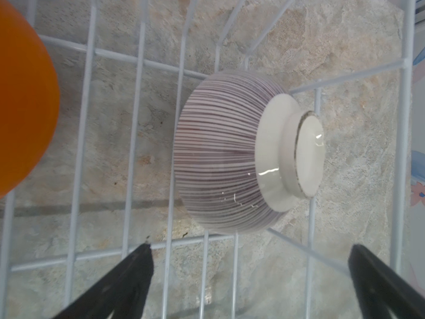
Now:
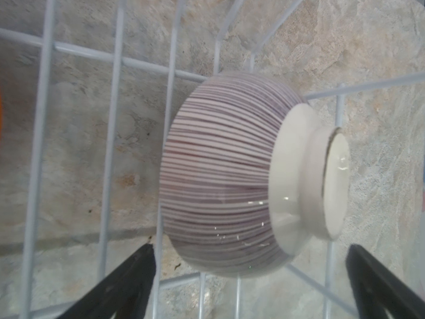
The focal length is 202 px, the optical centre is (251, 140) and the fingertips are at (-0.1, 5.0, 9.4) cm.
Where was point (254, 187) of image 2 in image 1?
[244, 151]
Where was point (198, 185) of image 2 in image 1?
[203, 151]
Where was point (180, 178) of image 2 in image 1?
[189, 147]
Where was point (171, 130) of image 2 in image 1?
[181, 114]
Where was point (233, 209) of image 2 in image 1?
[229, 168]
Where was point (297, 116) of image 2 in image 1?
[279, 102]
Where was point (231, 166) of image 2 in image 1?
[227, 136]
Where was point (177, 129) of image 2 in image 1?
[186, 112]
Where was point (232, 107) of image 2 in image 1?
[228, 94]
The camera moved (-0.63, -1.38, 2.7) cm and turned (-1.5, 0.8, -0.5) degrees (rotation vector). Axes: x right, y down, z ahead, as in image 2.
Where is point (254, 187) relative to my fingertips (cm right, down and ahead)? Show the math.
Match in image 1: (244, 151)
Lens distortion: small
Without the rotation = (244, 151) rotated by (1.5, -0.8, 0.5) degrees = (241, 146)
Disparity in y = 146 - 187 = -41 px
Pixels from centre = 146 - 140 = 6 px
Depth = (focal length × move down - pixels from centre × move ahead) / disparity = (202 × (-1.38) - 6 × 2.7) / (-41) = (-278.76 - 16.2) / (-41) = -294.96 / (-41) = 7.2 cm
Right of the camera = (x - centre x) × depth / focal length = (254 - 251) × 7.2 / 202 = 0.1 cm
Down from the camera = (y - centre y) × depth / focal length = (187 - 140) × 7.2 / 202 = 1.7 cm
From the fingertips = (right, down, depth) - fingertips = (0.1, 1.7, 7.2) - (-0.1, 5.0, 9.4) = (0.2, -3.3, -2.2) cm
Is that point where the fingertips would close? no
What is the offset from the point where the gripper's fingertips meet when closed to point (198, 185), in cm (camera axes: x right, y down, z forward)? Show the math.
Match in image 1: (203, 151)
Lens distortion: small
Without the rotation = (203, 151) rotated by (1.5, -0.8, 0.5) degrees = (200, 145)
Disparity in y = 145 - 185 = -40 px
Pixels from centre = 145 - 140 = 5 px
Depth = (focal length × move down - pixels from centre × move ahead) / disparity = (202 × (-1.38) - 5 × 2.7) / (-40) = (-278.76 - 13.5) / (-40) = -292.26 / (-40) = 7.3 cm
Right of the camera = (x - centre x) × depth / focal length = (198 - 251) × 7.3 / 202 = -1.9 cm
Down from the camera = (y - centre y) × depth / focal length = (185 - 140) × 7.3 / 202 = 1.6 cm
From the fingertips = (right, down, depth) - fingertips = (-1.9, 1.6, 7.3) - (-0.1, 5.0, 9.4) = (-1.8, -3.4, -2.1) cm
Is that point where the fingertips would close? no
